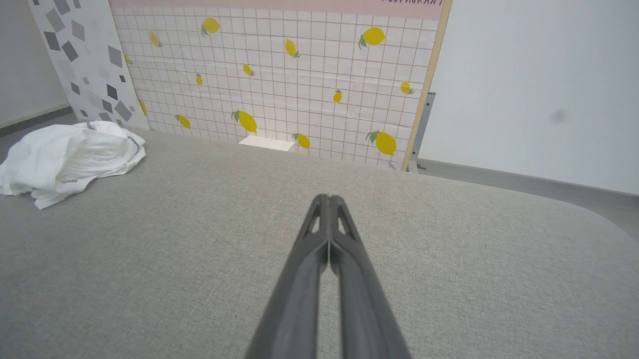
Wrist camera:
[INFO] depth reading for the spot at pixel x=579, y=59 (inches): 31
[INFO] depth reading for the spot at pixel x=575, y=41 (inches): 30
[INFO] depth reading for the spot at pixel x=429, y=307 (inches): 9
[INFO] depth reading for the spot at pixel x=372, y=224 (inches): 13
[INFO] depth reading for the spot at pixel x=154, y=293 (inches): 9
